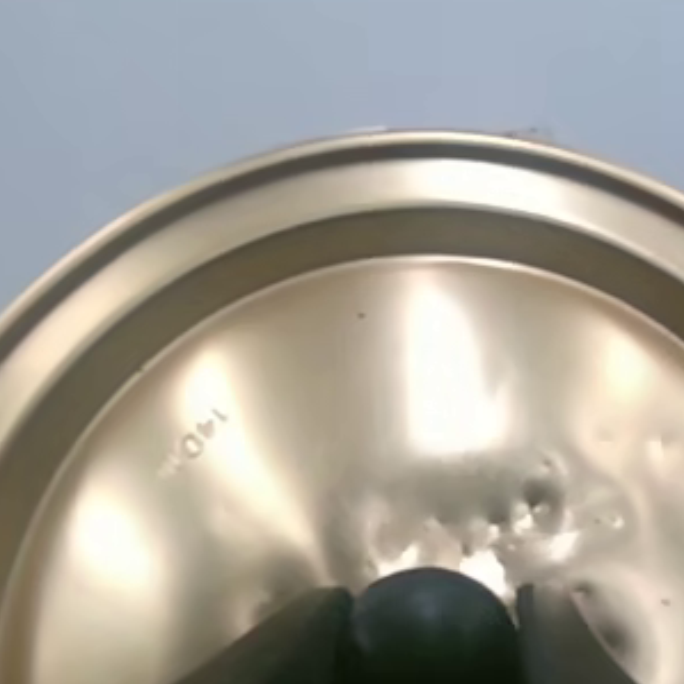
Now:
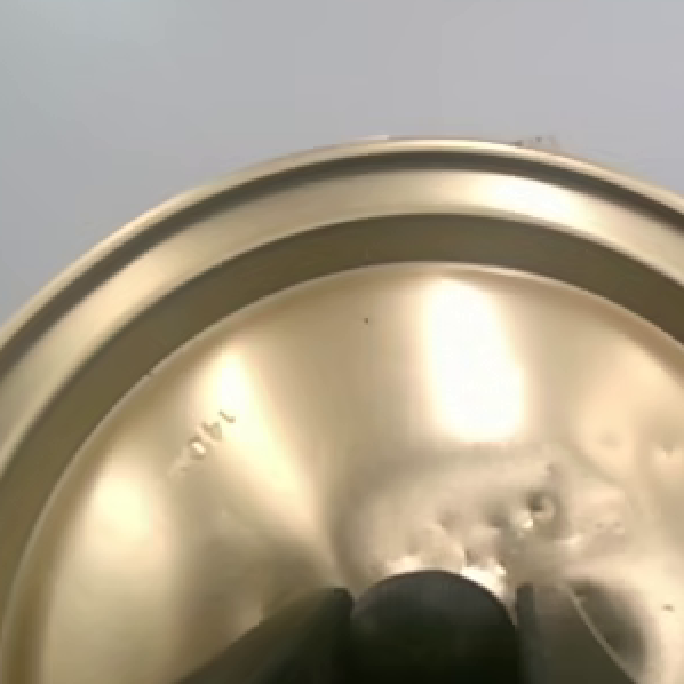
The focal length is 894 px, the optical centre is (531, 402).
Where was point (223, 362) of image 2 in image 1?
moved
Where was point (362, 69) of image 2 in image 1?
out of view
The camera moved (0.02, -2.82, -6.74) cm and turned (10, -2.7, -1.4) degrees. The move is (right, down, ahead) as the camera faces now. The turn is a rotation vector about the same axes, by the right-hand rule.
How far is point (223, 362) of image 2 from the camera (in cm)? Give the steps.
Same point in image 1: it moved, so can't triangulate
Depth by eye ≈ 15.3 cm
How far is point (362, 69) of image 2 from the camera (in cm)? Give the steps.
Same point in image 1: out of view, so can't triangulate
Depth by eye ≈ 36.6 cm
